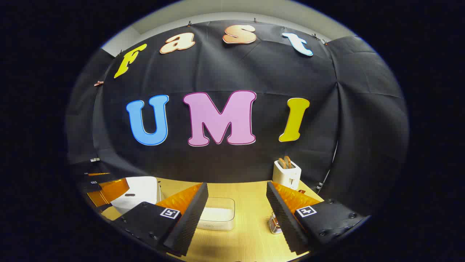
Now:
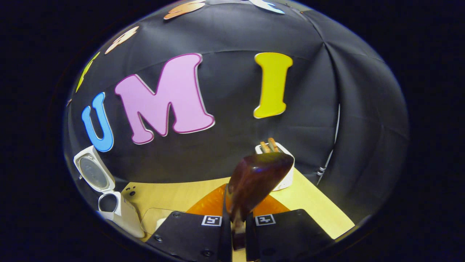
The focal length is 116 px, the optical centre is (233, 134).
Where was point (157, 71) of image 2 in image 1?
[224, 97]
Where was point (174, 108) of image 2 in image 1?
[232, 127]
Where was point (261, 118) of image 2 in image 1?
[282, 141]
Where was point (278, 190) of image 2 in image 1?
hidden
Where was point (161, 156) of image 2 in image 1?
[206, 158]
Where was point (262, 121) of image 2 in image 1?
[282, 144]
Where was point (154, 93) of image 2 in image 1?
[220, 113]
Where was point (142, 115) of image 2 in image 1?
[205, 125]
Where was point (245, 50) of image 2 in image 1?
[283, 94]
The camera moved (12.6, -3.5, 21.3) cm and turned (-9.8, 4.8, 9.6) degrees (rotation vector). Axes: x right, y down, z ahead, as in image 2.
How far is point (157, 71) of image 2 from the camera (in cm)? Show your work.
Same point in image 1: (224, 97)
Lens distortion: too large to triangulate
Depth by eye ≈ 27.1 cm
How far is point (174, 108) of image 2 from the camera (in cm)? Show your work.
Same point in image 1: (232, 127)
Lens distortion: too large to triangulate
Depth by eye ≈ 34.6 cm
